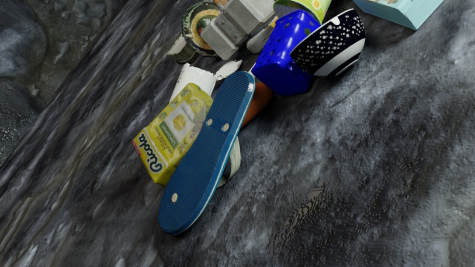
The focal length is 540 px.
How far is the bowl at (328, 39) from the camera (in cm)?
81.1
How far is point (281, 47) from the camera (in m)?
0.86
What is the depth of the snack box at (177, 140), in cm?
104.0
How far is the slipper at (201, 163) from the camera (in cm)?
88.8
